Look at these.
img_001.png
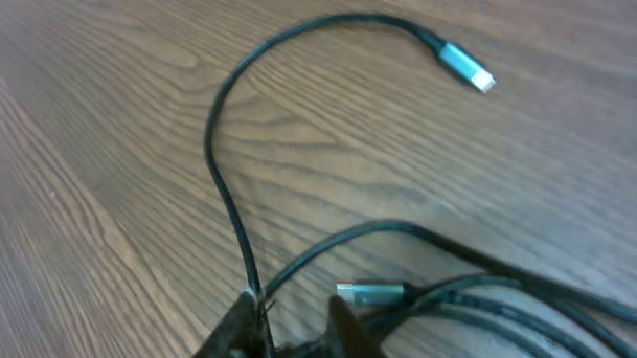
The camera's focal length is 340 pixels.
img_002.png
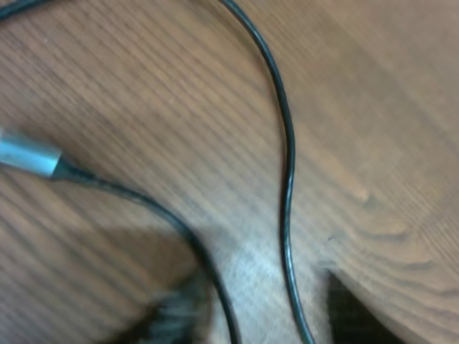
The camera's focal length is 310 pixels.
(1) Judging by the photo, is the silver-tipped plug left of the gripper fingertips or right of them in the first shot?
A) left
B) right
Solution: B
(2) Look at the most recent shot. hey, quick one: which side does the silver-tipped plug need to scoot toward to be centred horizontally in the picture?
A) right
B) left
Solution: A
